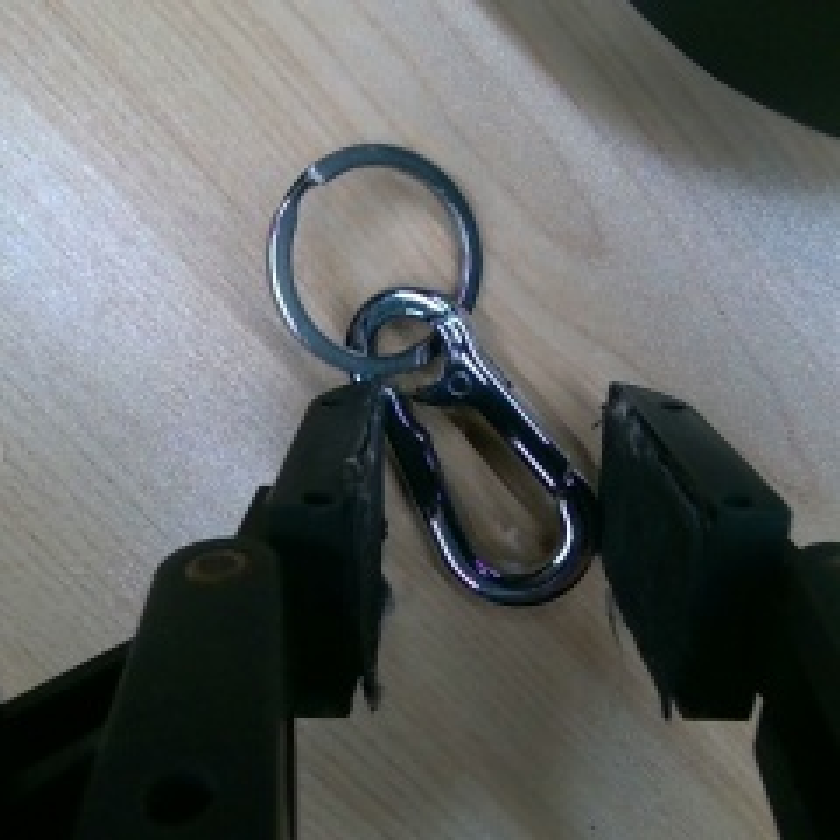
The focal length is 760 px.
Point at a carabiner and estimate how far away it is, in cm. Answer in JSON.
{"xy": [474, 383], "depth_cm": 10.7}
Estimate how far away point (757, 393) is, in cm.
11.1
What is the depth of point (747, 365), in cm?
11.0
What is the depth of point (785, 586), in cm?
6.8
